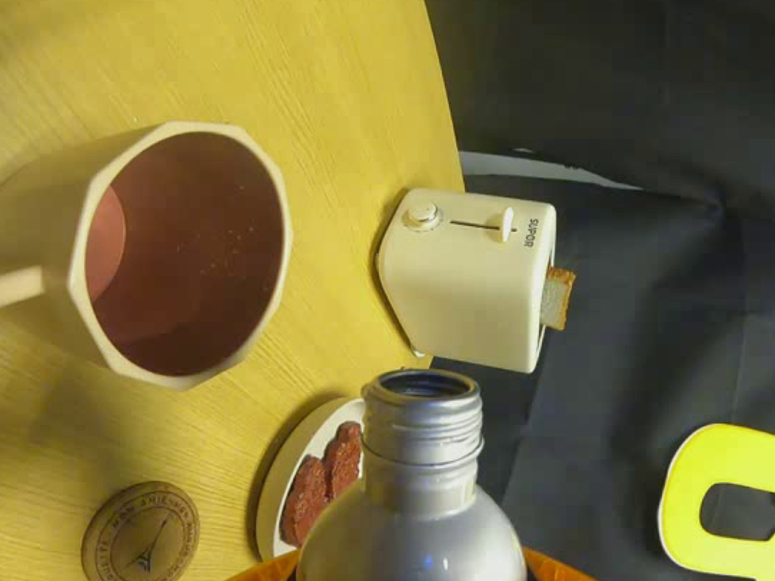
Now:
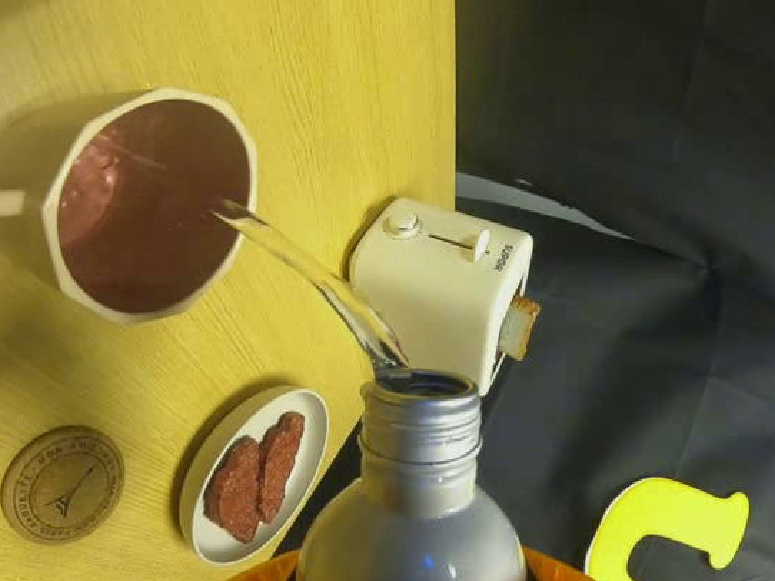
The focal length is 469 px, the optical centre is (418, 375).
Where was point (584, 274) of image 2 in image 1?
[605, 231]
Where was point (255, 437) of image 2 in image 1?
[316, 454]
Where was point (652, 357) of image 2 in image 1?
[687, 306]
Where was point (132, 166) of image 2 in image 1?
[146, 212]
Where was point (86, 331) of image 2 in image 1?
[134, 389]
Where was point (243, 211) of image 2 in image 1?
[280, 237]
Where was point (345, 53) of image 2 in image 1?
[323, 53]
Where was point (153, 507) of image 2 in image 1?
[232, 543]
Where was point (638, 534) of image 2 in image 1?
[706, 484]
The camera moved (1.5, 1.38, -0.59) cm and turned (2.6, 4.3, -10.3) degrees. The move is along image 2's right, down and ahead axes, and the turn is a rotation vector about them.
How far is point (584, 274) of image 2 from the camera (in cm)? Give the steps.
Match in image 1: (605, 231)
Lens distortion: too large to triangulate
Depth by eye ≈ 92.1 cm
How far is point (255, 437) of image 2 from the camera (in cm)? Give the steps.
Match in image 1: (316, 454)
Lens distortion: too large to triangulate
Depth by eye ≈ 38.7 cm
